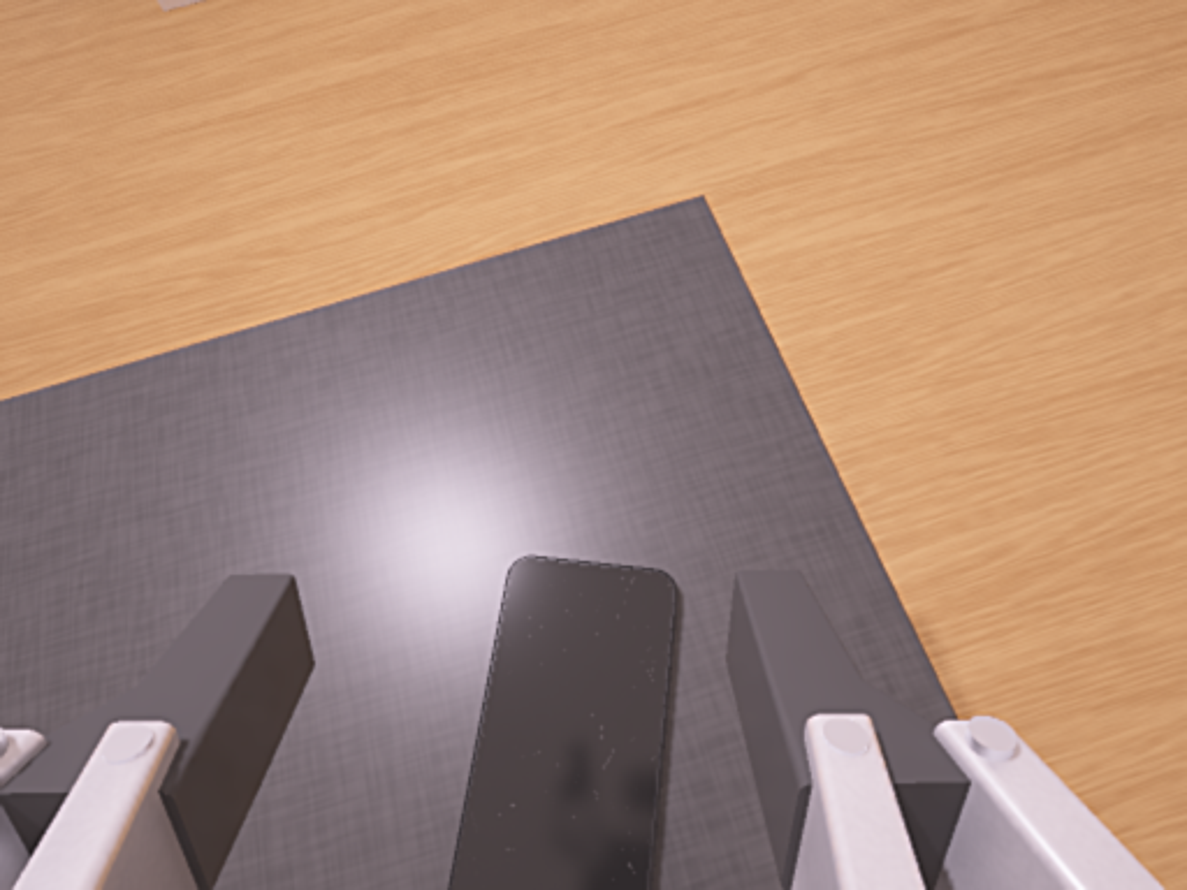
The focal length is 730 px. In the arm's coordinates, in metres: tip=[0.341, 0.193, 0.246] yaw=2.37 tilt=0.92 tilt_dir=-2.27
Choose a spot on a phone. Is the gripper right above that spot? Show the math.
Phone: pixel (571, 731)
Going straight down, the gripper lands at: (610, 724)
Gap right in the picture ≈ -0.016 m
Gap up in the picture ≈ -0.002 m
Picture right, in the arm's axes = (cos(yaw), sin(yaw)) = (cos(2.37), sin(2.37)) = (-0.717, 0.697)
Picture up, in the arm's axes = (-sin(yaw), cos(yaw)) = (-0.697, -0.717)
Move = gap right × picture right + gap up × picture up = -0.016 × (-0.717, 0.697) + (-0.002) × (-0.697, -0.717) = (0.013, -0.010) m
Target = tip + move = (0.341, 0.193) + (0.013, -0.010) = (0.354, 0.183) m
Length of the move = √(0.013² + (-0.010)²) = 0.016 m
Lined up (within 0.02 m)? 0.016 < 0.02, so yes
